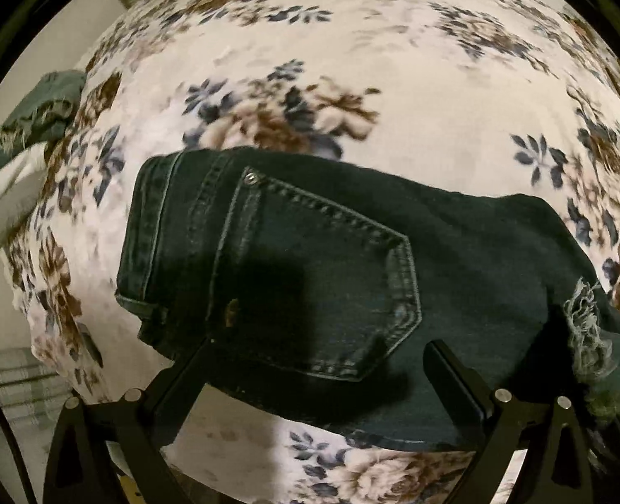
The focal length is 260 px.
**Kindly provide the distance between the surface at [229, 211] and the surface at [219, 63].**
I get 21.6 centimeters.

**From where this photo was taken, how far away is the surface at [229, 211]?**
15.2 centimeters from the camera.

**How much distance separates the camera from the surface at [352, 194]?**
Looks like 15.4 centimeters.

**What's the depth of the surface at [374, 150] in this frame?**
18.0 centimeters or so.

